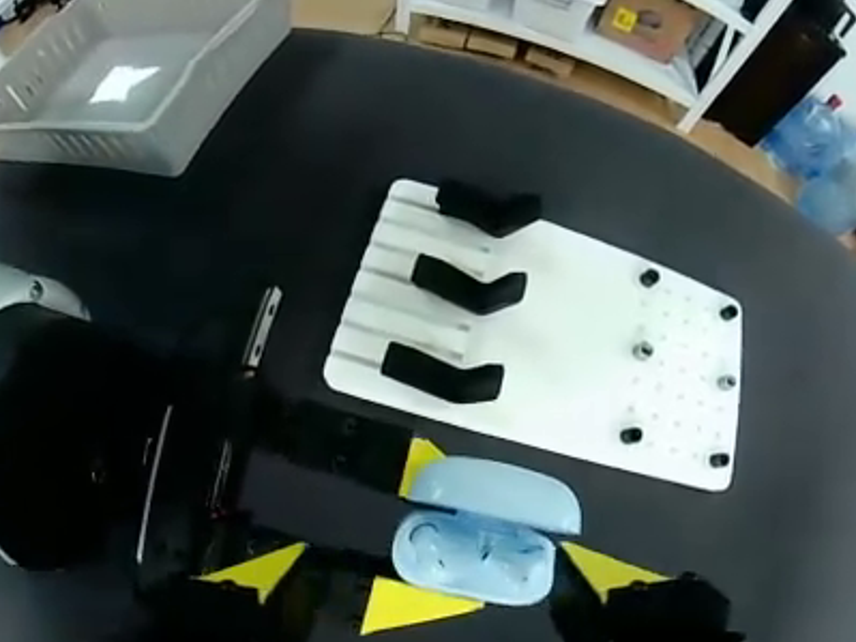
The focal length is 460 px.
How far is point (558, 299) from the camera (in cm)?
29.6
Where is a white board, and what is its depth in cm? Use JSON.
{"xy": [648, 351], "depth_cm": 28.9}
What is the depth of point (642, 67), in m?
1.242
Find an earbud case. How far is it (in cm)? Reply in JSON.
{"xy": [477, 533], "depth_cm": 12.3}
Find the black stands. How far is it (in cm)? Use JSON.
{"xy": [445, 370], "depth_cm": 25.8}
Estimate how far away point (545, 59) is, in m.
1.307
